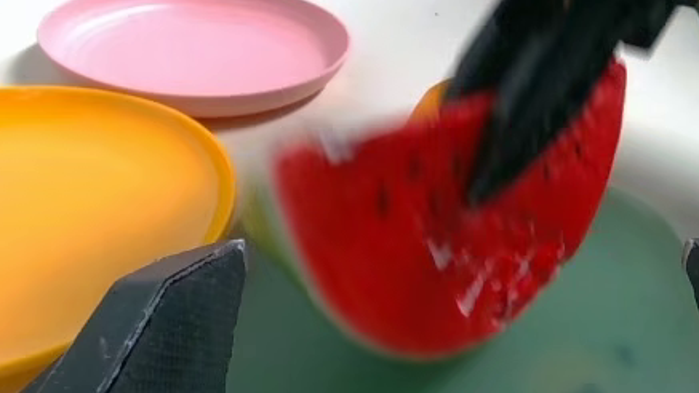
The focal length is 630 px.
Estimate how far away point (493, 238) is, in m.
0.200
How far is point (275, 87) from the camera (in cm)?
40.5
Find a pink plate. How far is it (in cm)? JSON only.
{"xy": [205, 48], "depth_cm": 43.8}
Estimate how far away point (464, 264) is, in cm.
19.6
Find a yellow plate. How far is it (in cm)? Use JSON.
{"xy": [42, 192], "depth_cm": 28.7}
